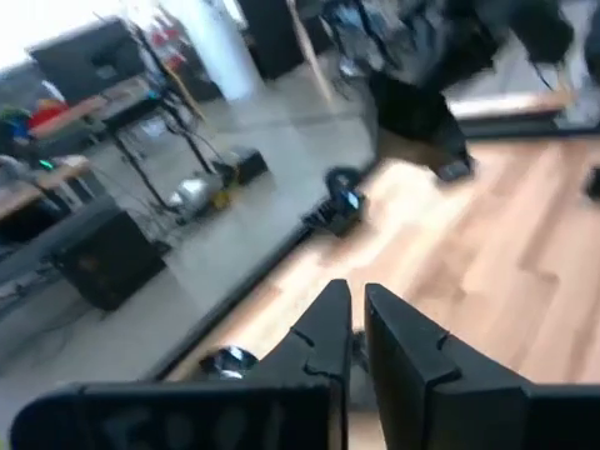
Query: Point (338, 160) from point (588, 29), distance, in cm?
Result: 265.6 centimeters
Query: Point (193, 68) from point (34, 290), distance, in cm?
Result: 378.5 centimeters
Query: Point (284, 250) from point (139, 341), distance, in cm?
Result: 191.9 centimeters
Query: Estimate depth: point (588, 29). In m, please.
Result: 0.474 meters
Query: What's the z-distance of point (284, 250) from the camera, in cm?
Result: 62.4 centimeters
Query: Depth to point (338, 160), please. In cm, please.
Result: 311.6 centimeters
